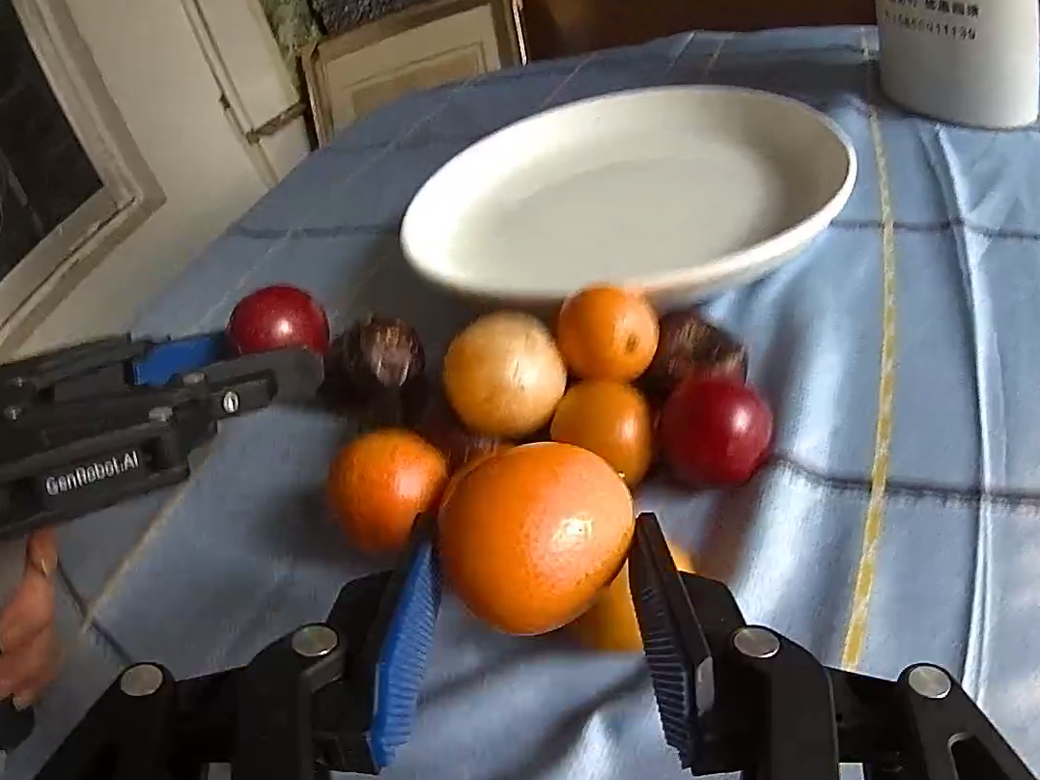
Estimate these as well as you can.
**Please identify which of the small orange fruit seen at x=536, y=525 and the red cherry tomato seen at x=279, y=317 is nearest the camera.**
the small orange fruit

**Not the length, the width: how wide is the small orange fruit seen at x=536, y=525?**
1.5 inches

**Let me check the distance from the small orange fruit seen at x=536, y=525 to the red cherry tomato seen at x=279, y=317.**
5.3 inches

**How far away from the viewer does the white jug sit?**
10.5 inches

